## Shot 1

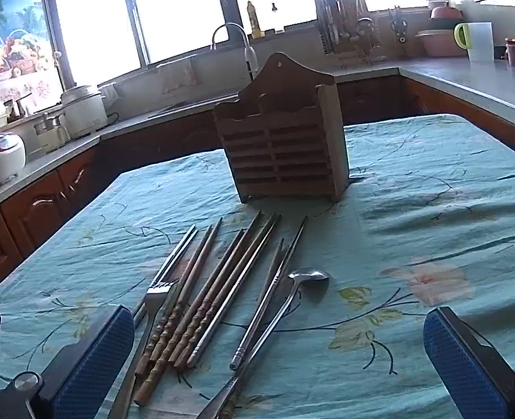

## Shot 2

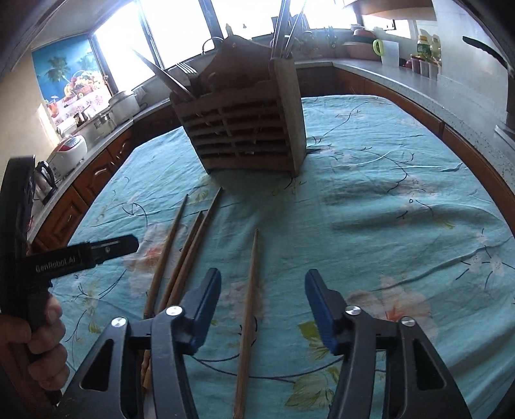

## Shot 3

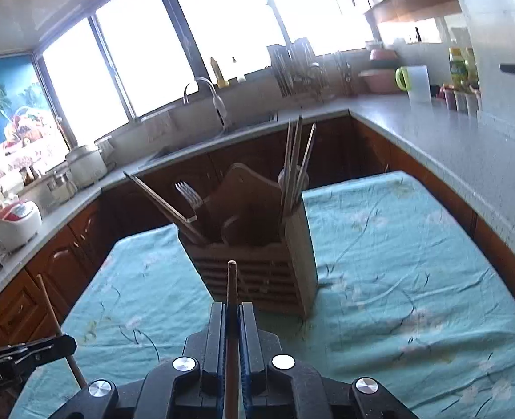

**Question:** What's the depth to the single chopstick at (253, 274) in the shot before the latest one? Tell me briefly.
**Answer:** It's about 157mm away.

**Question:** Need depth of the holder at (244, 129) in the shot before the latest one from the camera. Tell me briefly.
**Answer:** Estimated at 204mm.

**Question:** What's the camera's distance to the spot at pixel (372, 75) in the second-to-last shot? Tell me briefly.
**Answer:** 443mm, roughly.

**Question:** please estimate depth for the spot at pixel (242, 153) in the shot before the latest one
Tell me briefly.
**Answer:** 236mm or so.

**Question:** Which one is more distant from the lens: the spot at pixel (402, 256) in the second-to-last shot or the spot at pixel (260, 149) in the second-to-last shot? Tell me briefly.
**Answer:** The spot at pixel (260, 149) in the second-to-last shot is further.

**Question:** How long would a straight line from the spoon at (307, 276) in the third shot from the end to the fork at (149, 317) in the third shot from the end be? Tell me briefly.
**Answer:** I get 144mm.

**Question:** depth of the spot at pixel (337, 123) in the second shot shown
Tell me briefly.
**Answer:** The spot at pixel (337, 123) in the second shot shown sits about 302mm away.

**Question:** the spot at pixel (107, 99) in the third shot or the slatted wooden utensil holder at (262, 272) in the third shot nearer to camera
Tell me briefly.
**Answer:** the slatted wooden utensil holder at (262, 272) in the third shot

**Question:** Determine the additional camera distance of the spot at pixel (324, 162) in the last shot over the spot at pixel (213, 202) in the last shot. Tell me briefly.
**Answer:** 925mm, approximately.

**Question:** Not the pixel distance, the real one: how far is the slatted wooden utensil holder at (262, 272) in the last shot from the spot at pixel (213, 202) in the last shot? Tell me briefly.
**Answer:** Estimated: 116mm.

